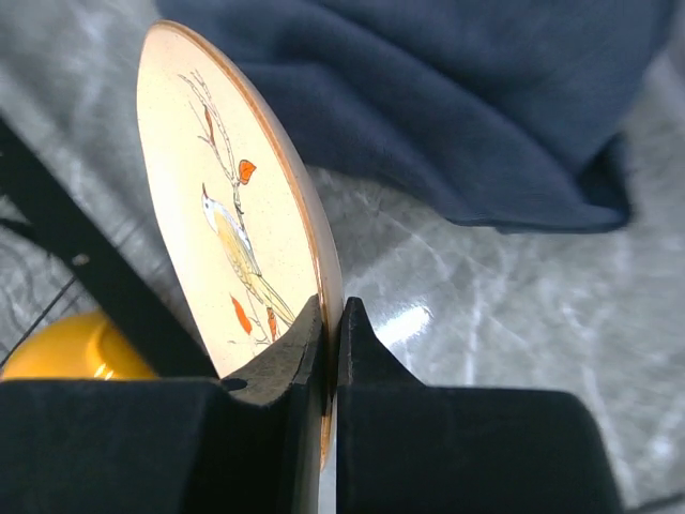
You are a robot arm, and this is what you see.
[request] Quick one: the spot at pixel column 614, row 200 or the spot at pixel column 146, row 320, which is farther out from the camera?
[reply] spot at pixel column 146, row 320
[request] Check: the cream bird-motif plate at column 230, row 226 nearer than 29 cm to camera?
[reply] yes
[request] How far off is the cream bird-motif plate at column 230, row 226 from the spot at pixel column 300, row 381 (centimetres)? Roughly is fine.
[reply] 15
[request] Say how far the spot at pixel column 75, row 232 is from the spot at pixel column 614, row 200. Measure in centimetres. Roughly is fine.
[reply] 34
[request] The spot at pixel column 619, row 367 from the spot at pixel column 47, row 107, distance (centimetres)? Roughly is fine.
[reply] 46
